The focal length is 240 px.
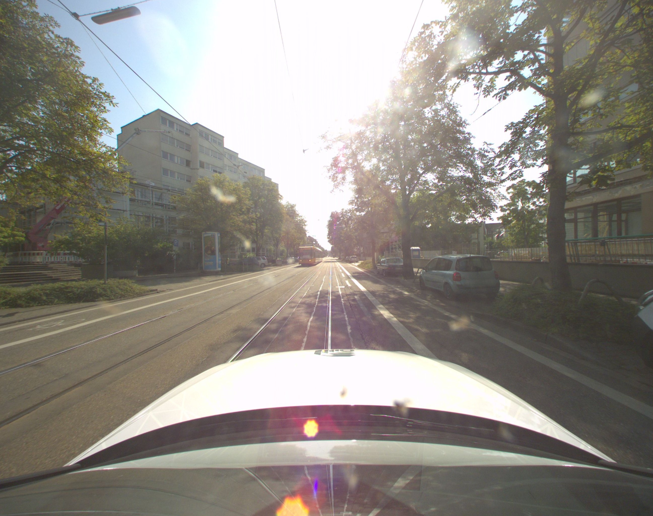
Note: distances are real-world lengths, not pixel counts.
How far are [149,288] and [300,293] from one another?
7780mm

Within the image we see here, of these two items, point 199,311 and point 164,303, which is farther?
point 164,303

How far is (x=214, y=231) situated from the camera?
22722mm

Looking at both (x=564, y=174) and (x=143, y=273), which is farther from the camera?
(x=143, y=273)

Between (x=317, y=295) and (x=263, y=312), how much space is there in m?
3.08

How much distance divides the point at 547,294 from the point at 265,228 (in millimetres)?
39363

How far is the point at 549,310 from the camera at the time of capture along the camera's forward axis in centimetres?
480

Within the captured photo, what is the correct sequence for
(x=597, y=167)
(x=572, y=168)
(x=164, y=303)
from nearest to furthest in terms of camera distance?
(x=572, y=168) → (x=597, y=167) → (x=164, y=303)

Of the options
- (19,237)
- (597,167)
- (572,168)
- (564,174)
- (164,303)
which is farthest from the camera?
(19,237)

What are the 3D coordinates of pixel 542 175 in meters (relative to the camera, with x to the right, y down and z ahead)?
(4.60, -1.74, 5.32)

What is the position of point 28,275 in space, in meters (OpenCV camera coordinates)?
(-19.91, 1.26, 16.09)

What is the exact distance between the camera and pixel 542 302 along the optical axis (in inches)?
201

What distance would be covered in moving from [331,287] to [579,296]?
8313mm

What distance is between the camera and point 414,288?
1148cm

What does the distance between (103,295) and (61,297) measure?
110 centimetres

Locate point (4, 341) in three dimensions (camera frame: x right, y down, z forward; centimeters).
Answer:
(-626, 160, 469)

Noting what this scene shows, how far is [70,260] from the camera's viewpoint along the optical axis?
21.1 meters

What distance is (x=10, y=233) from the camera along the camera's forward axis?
19.1m

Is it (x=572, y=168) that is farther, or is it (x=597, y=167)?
(x=597, y=167)

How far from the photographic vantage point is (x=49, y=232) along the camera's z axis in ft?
87.3

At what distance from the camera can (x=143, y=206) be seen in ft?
108

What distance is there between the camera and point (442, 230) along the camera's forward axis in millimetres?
45402

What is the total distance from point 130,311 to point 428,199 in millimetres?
14811
